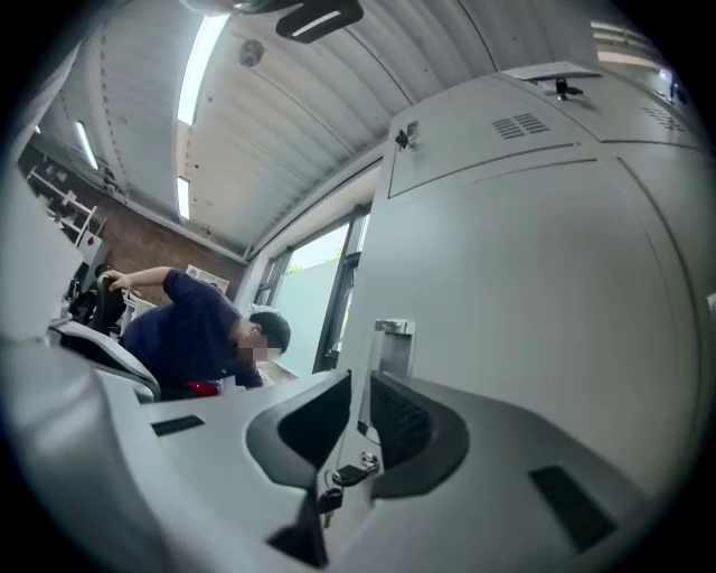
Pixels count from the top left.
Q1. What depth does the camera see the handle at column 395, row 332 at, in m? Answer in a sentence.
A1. From the viewpoint of this photo, the handle at column 395, row 332 is 0.143 m away.

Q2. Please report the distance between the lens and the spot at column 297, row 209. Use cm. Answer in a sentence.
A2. Looking through the camera, the spot at column 297, row 209 is about 210.2 cm away.

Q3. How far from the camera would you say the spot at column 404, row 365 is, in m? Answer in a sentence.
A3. The camera sees the spot at column 404, row 365 at a depth of 0.126 m.

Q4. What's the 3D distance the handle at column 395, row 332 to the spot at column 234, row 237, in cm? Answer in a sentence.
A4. The direct distance between the handle at column 395, row 332 and the spot at column 234, row 237 works out to 437.8 cm.

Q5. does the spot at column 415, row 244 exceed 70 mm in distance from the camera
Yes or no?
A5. Yes.

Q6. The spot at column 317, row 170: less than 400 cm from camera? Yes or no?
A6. Yes.

